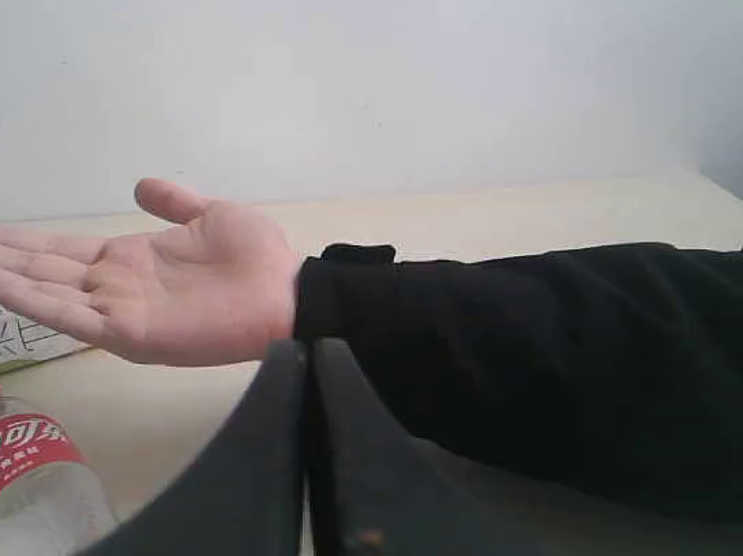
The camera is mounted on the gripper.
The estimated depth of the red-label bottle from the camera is 12.2 inches.
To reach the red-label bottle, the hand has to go left.
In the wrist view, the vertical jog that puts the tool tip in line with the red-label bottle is 6.0 inches down.
